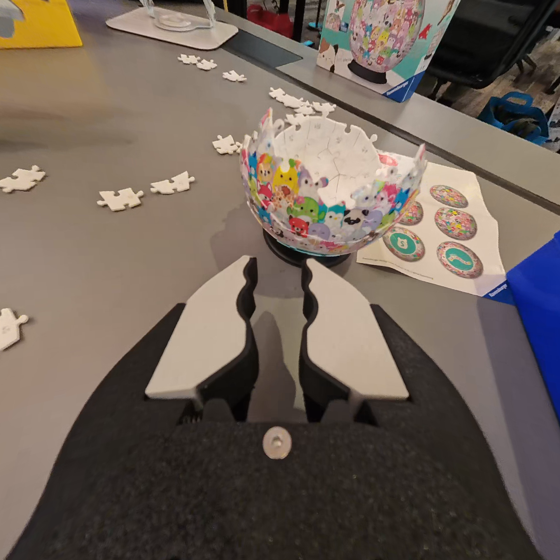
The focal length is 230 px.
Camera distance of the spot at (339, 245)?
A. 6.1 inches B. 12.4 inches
A
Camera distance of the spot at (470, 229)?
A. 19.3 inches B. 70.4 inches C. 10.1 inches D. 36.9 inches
C
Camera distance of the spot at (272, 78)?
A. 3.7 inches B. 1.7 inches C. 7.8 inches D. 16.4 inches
D
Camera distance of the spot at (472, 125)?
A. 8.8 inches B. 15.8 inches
B
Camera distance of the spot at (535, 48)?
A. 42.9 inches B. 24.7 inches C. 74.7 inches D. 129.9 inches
D
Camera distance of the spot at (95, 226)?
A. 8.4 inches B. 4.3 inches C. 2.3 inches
A
